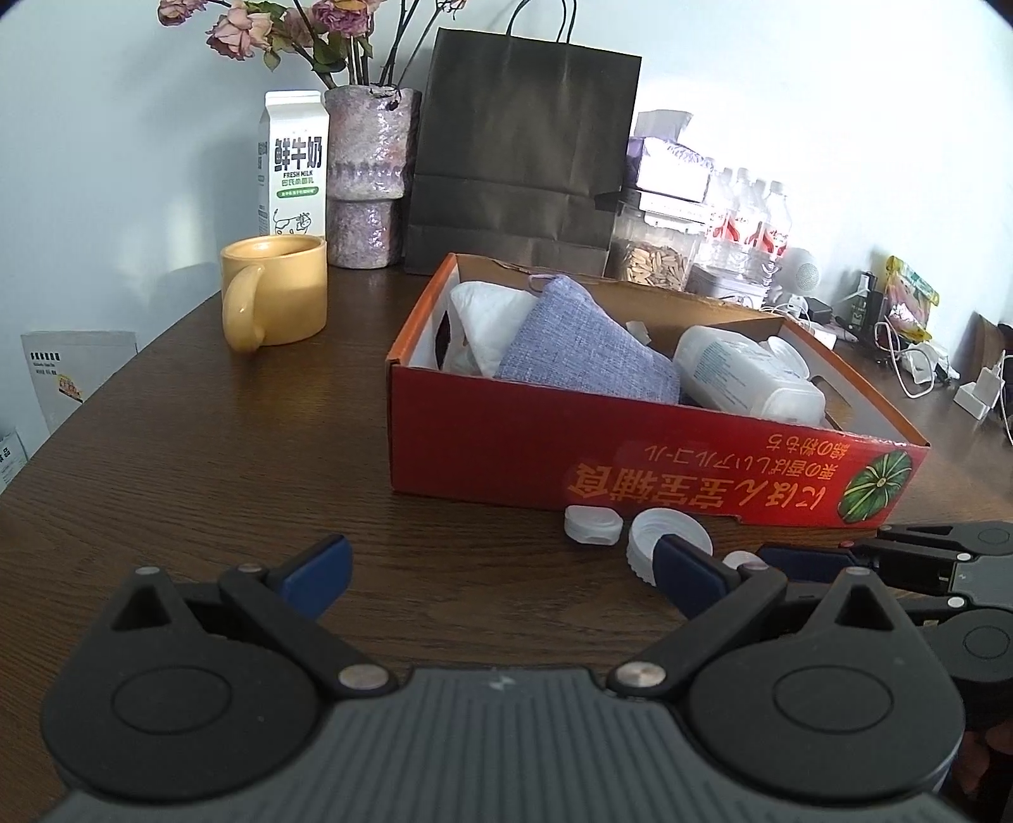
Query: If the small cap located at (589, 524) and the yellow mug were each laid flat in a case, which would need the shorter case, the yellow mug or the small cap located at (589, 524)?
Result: the small cap
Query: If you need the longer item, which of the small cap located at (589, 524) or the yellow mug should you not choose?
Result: the small cap
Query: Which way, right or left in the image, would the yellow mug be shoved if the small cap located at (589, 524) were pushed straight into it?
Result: left
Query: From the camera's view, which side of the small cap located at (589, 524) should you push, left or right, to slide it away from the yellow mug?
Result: left
